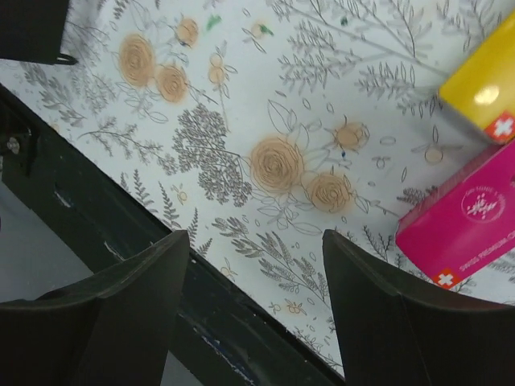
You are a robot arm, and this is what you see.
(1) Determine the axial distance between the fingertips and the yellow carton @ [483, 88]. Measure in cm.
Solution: approximately 3.5 centimetres
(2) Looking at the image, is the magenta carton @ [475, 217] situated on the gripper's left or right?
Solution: right
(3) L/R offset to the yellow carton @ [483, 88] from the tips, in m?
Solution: right: 0.093 metres
